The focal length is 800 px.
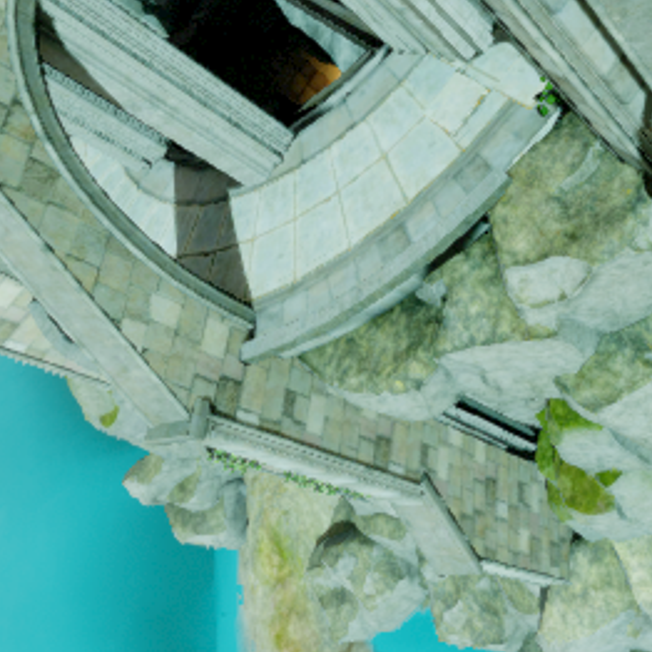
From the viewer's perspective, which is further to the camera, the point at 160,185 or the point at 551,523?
the point at 551,523

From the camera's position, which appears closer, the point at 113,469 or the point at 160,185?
the point at 160,185

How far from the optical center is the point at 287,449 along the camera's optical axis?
39.1 ft

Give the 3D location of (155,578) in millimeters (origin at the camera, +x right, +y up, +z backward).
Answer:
(-6986, -10388, -39515)

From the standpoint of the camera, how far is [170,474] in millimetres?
30443

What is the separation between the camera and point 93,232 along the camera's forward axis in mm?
9959

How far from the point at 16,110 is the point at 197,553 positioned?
1253 inches

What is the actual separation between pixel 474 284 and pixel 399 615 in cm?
1833

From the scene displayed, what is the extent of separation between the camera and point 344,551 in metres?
25.4

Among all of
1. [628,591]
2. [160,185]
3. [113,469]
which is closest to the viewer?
[160,185]

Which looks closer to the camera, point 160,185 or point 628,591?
point 160,185

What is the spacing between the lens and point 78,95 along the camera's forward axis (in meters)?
13.8

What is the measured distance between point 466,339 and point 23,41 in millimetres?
6374

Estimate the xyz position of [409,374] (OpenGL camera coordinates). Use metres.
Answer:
(1.11, -0.56, -10.52)

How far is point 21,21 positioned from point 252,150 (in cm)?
379

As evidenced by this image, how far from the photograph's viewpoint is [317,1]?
14.1 meters

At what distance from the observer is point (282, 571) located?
97.2 feet

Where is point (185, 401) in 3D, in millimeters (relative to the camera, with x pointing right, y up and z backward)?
(-1655, -822, -10675)

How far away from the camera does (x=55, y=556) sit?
41005 millimetres

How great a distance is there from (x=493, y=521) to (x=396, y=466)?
3.03 m

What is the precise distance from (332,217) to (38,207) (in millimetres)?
3748

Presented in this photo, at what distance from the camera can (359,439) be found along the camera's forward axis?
42.7 ft

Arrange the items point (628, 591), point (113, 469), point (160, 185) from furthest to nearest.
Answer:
point (113, 469) → point (628, 591) → point (160, 185)
